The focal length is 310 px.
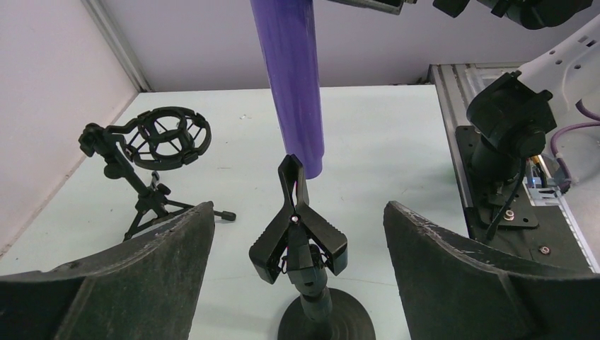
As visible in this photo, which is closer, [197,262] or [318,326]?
[197,262]

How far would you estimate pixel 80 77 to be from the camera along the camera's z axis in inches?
25.26

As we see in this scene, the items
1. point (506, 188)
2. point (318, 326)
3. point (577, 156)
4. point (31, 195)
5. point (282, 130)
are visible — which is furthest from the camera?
point (31, 195)

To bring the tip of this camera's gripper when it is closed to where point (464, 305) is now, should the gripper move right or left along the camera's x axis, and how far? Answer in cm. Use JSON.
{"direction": "right", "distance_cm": 4.2}

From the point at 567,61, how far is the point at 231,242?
469mm

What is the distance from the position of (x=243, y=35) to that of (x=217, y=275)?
52.3 centimetres

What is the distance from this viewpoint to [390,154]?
20.50 inches

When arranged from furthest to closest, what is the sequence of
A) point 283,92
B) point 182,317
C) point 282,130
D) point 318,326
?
point 318,326 → point 282,130 → point 283,92 → point 182,317

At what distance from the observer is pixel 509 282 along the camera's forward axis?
0.059m

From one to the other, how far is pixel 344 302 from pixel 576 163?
41.0cm

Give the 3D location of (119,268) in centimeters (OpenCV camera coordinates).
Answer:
(-4.4, 2.4, 7.3)

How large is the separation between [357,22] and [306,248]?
596 millimetres

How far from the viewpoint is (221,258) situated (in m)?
0.432

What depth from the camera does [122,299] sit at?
0.073 meters

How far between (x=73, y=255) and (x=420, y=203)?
0.536 m

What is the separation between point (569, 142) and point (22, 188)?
0.931 meters

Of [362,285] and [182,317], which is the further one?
[362,285]

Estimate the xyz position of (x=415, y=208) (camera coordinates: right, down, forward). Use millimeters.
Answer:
(166, 56, 444)

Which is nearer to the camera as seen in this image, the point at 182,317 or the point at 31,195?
the point at 182,317

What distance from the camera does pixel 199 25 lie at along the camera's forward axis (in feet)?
2.239

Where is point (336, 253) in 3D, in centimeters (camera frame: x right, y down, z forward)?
(1.7, 4.2, 15.3)

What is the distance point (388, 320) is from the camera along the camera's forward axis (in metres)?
0.351

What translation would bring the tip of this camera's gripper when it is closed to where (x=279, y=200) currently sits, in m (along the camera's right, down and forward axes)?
(-0.035, 0.028, 0.338)

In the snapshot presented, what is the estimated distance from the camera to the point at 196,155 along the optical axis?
0.345m

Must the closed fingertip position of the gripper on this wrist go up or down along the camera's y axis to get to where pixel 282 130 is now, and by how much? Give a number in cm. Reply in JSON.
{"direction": "up", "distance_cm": 4.7}

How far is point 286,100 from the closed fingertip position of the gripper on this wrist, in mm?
79

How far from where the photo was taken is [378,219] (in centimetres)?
44.0
